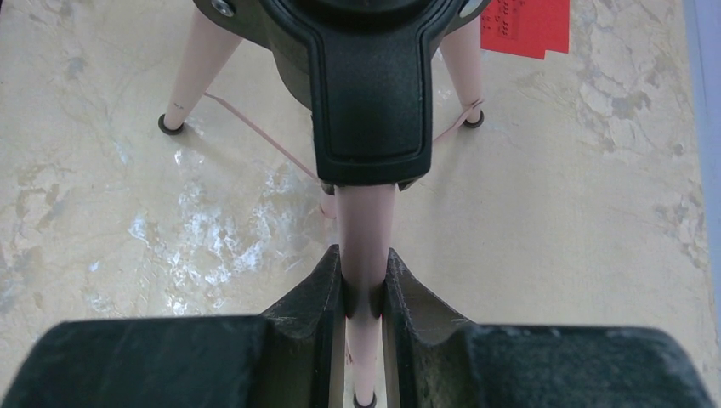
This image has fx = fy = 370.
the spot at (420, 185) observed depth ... 35 cm
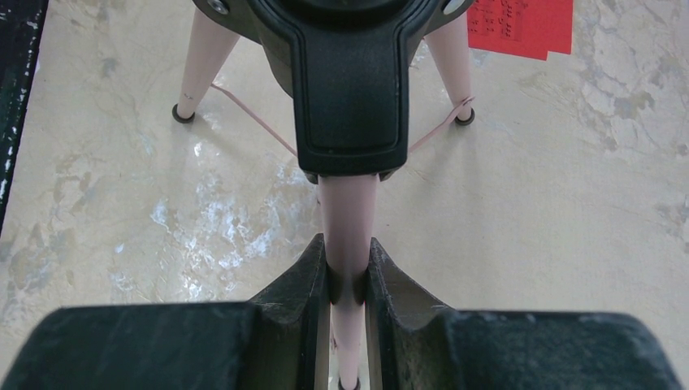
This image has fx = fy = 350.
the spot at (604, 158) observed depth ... 37 cm
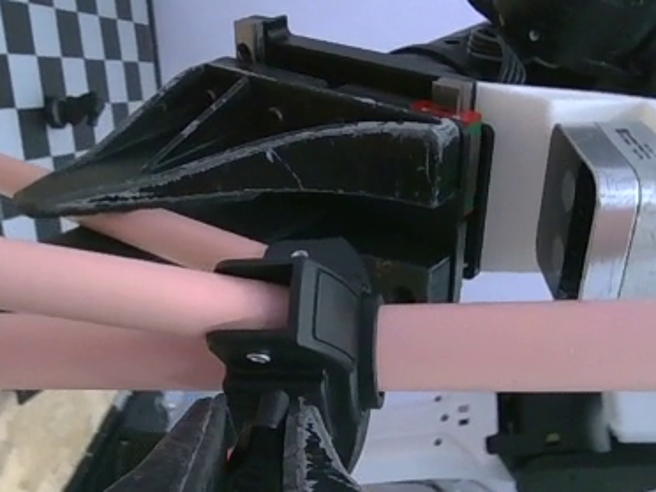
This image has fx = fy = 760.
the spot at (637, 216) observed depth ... 17 cm
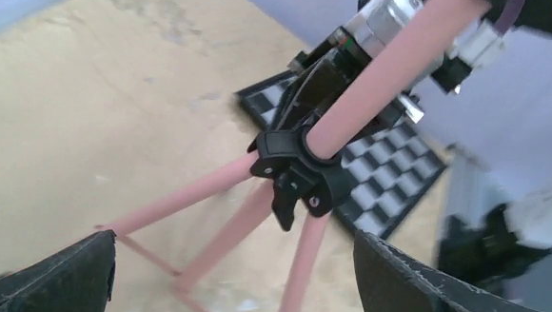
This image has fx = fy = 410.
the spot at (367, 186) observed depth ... 66 cm
